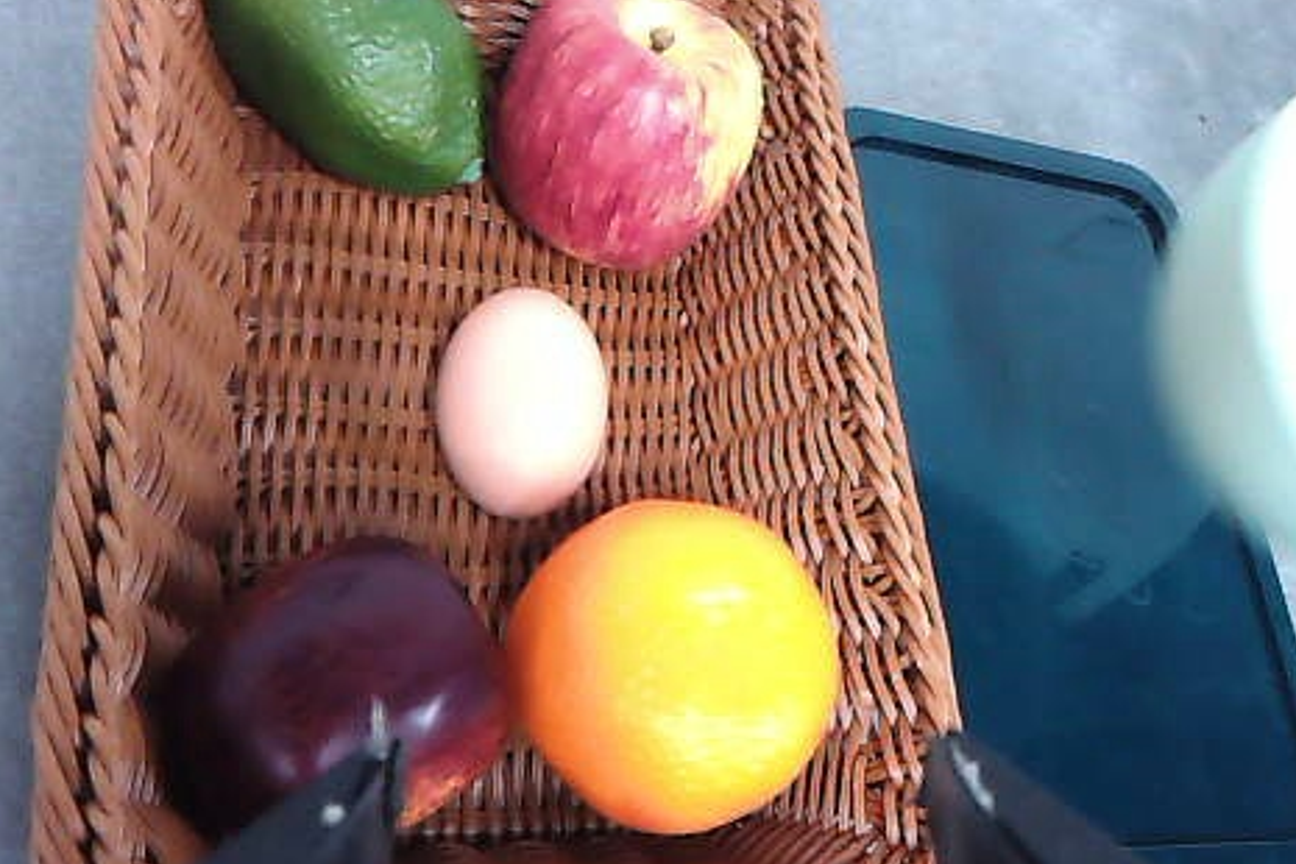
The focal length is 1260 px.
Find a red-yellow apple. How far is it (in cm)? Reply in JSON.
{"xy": [631, 101], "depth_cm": 31.9}
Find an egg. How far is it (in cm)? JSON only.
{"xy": [519, 374], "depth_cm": 31.0}
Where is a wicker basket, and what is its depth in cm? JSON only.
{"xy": [266, 302], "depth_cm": 33.2}
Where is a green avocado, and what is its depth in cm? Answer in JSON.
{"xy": [341, 40], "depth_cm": 31.5}
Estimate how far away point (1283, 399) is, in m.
0.271
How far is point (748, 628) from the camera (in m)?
0.278
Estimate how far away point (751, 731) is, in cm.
27.3
